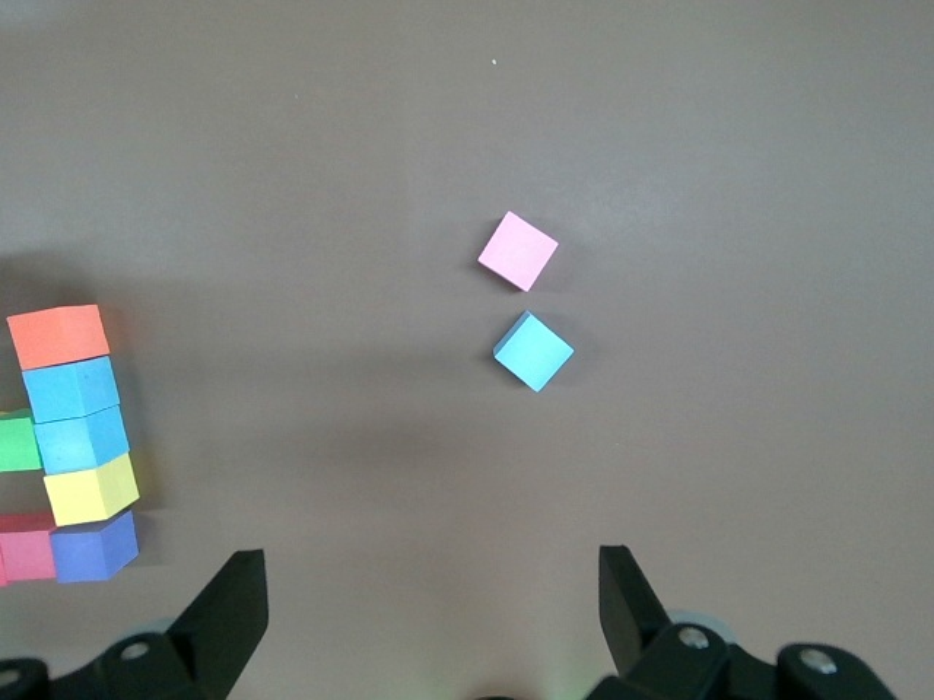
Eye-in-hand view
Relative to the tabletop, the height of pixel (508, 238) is 5 cm.
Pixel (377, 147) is 0 cm above the tabletop.
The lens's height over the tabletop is 65 cm.
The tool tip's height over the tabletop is 49 cm.
